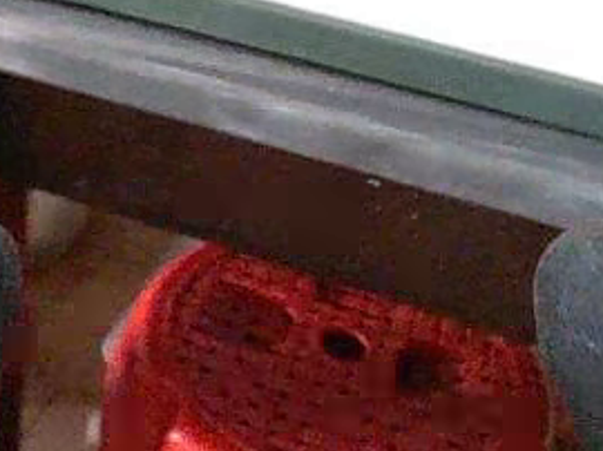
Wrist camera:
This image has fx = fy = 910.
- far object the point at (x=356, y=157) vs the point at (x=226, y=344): the point at (x=226, y=344)
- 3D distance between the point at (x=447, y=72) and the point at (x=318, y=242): 3 inches
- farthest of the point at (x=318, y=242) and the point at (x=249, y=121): the point at (x=318, y=242)
